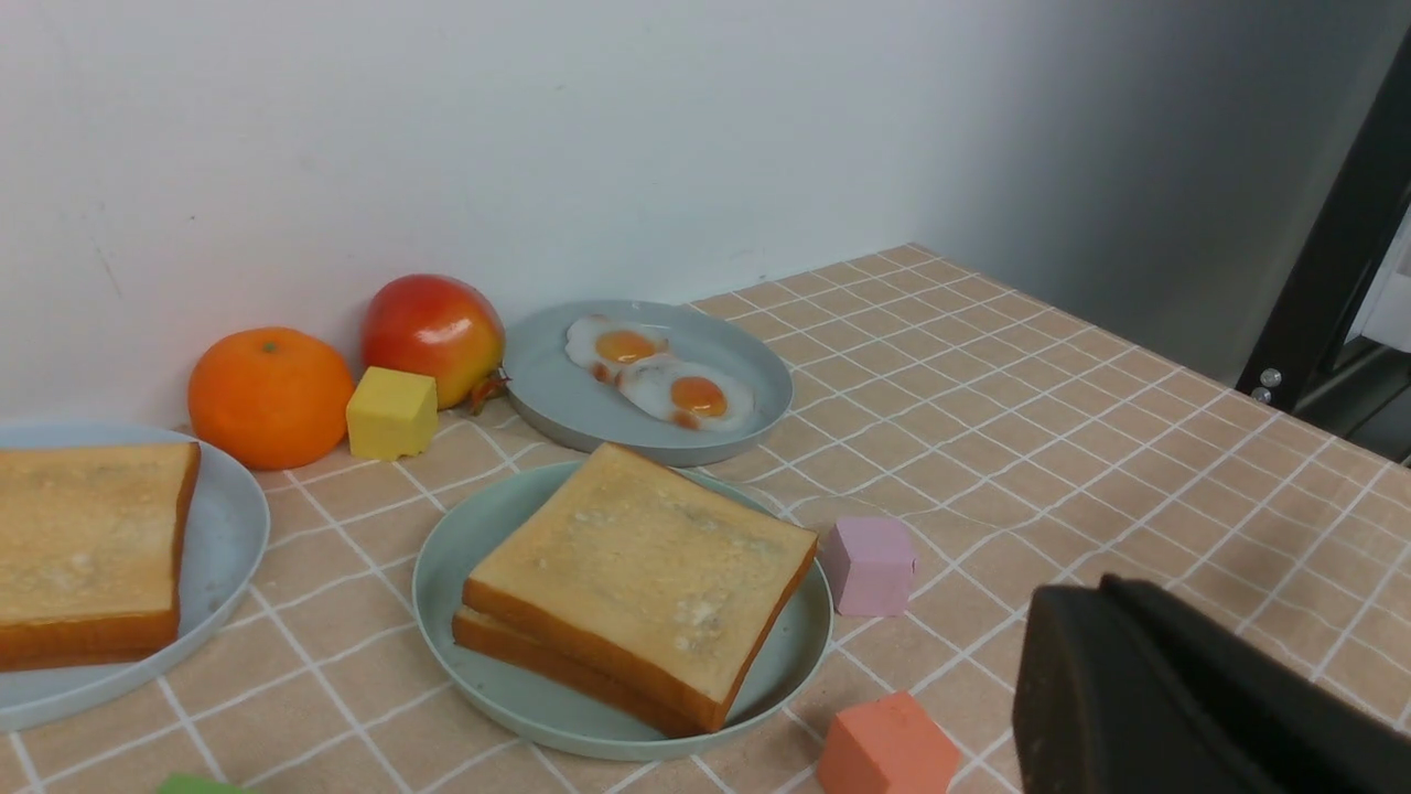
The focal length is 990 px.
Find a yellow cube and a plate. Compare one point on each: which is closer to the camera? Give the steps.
Yellow cube: pixel (394, 398), depth ≈ 51.0 cm
Plate: pixel (536, 707), depth ≈ 39.3 cm
Compare the depths: 39.3 < 51.0
Closer: plate
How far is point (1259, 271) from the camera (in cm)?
190.4
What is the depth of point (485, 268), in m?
0.615
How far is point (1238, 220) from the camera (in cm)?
166.4
